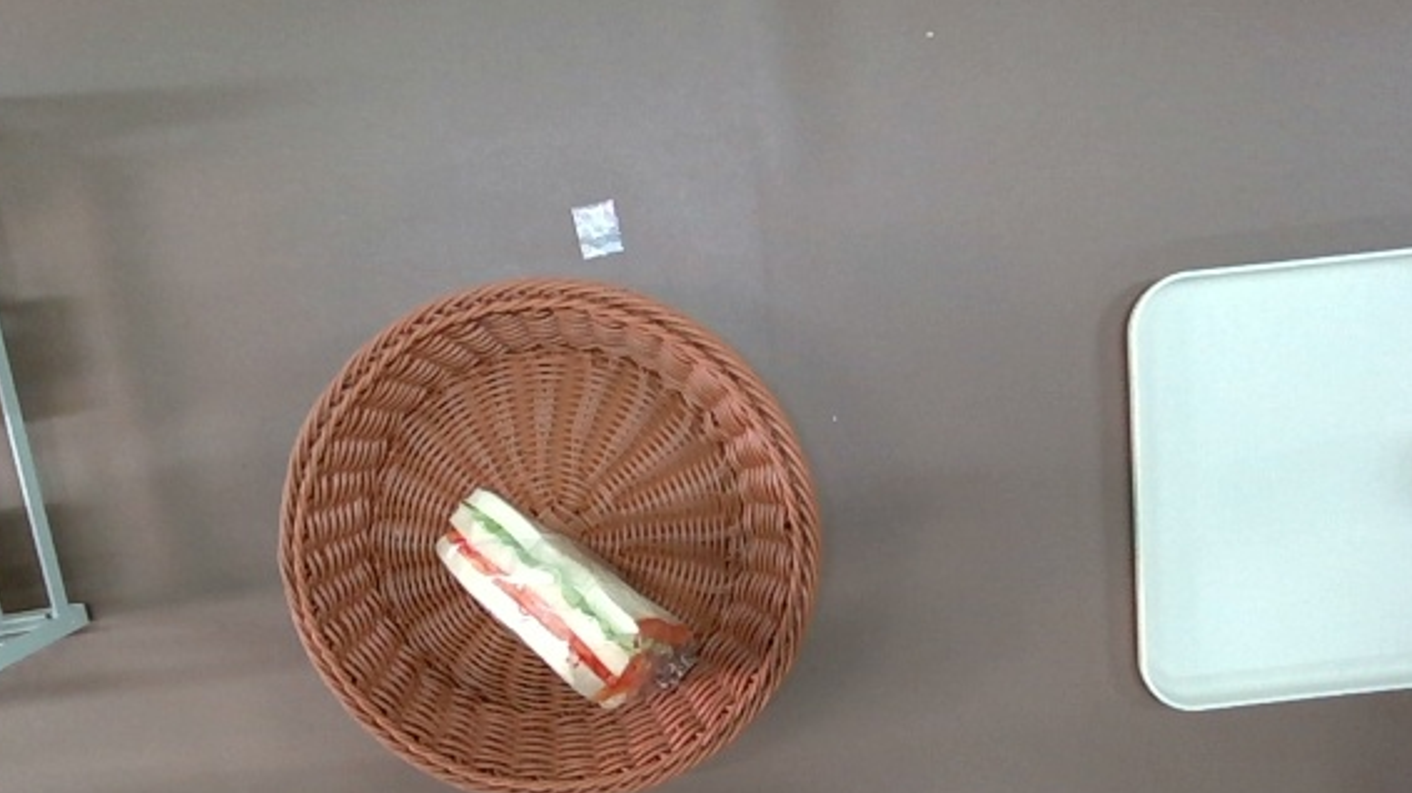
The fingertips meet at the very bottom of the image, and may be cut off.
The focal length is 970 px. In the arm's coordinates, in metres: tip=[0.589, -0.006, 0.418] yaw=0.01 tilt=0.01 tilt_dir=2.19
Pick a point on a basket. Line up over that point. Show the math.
Basket: at (577, 400)
Spot straight below the gripper: (628, 459)
Error right in the image ≈ -0.029 m
Error up in the image ≈ 0.034 m
Image right, in the arm's axes = (cos(yaw), sin(yaw)) = (cos(0.01), sin(0.01)) = (1.000, 0.010)
Image up, in the arm's axes = (-sin(yaw), cos(yaw)) = (-0.010, 1.000)
Move = error right × image right + error up × image up = -0.029 × (1.000, 0.010) + 0.034 × (-0.010, 1.000) = (-0.029, 0.034) m
Target = tip + move = (0.589, -0.006) + (-0.029, 0.034) = (0.560, 0.028) m
Length of the move = √((-0.029)² + 0.034²) = 0.045 m
Already lined up (within 0.02 m)? 0.045 ≥ 0.02, so no
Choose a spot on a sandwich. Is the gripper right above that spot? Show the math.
Sandwich: at (609, 639)
Spot straight below the gripper: (628, 459)
Error right in the image ≈ -0.008 m
Error up in the image ≈ -0.075 m
Image right, in the arm's axes = (cos(yaw), sin(yaw)) = (cos(0.01), sin(0.01)) = (1.000, 0.010)
Image up, in the arm's axes = (-sin(yaw), cos(yaw)) = (-0.010, 1.000)
Move = error right × image right + error up × image up = -0.008 × (1.000, 0.010) + (-0.075) × (-0.010, 1.000) = (-0.007, -0.075) m
Target = tip + move = (0.589, -0.006) + (-0.007, -0.075) = (0.582, -0.081) m
Length of the move = √((-0.007)² + (-0.075)²) = 0.075 m
Lined up (within 0.02 m)? 0.075 ≥ 0.02, so no
